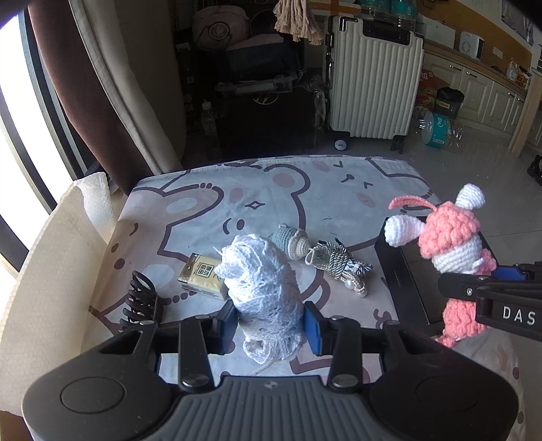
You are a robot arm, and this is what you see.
1. Could you estimate how far the point at (339, 304) is from the camera? Write numbers in words.
thirty-four centimetres
2. Measured from the camera, is the point at (303, 145) farther than the point at (135, 94)?
yes
3. Does the point at (174, 366) or the point at (204, 139) sit farther from the camera?
the point at (204, 139)
4. How far does the camera sit from the point at (465, 294)? Write numbers in words.
thirteen centimetres
